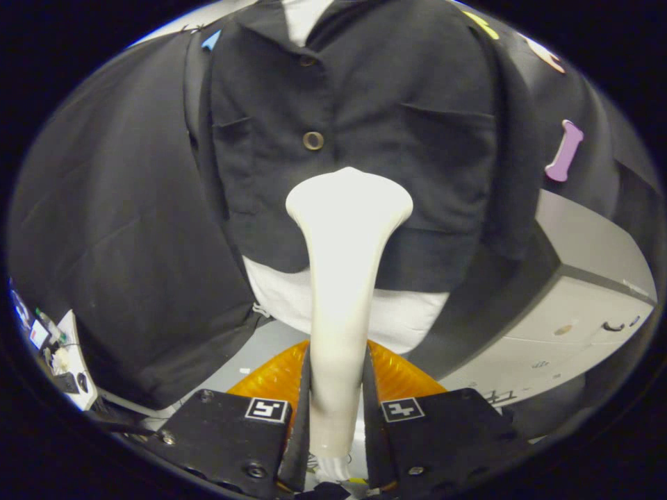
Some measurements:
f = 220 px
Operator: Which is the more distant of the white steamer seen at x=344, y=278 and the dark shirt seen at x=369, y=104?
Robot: the dark shirt
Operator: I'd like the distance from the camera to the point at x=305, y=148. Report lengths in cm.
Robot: about 21.6 cm
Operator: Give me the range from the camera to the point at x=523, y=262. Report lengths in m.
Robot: about 0.214 m
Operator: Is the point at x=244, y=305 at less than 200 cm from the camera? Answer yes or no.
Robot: yes
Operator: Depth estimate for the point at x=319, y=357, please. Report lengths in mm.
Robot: about 112 mm
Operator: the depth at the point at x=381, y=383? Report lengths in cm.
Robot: about 8.7 cm
